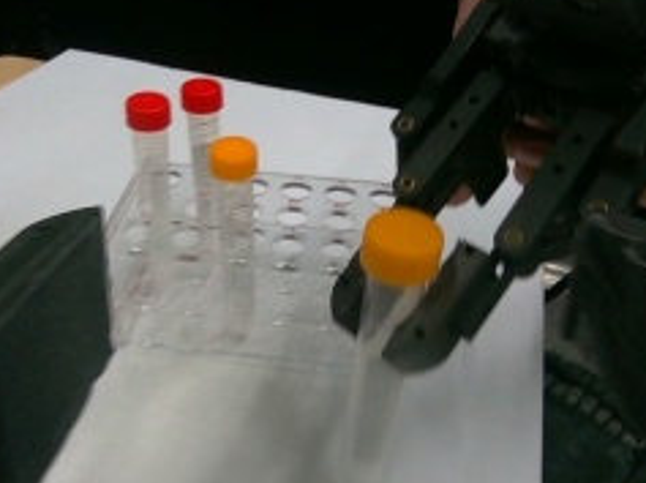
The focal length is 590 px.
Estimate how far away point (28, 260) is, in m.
0.084
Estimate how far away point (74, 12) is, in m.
1.274
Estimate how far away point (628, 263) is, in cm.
7.6
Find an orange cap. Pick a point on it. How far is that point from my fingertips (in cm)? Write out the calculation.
Where the fingertips would meet: pixel (333, 261), depth ~ 11.4 cm
Orange cap: pixel (402, 252), depth ~ 14.9 cm
Ahead = object depth - fingertip depth = 14.9 - 11.4 = 3.5 cm
Right of the fingertips ~ 2.0 cm
Down from the fingertips ~ 0.0 cm
Distance = sqrt(ahead**2 + right**2 + down**2) = sqrt(3.5**2 + 2.0**2 + 0.0**2) = 4.0 cm
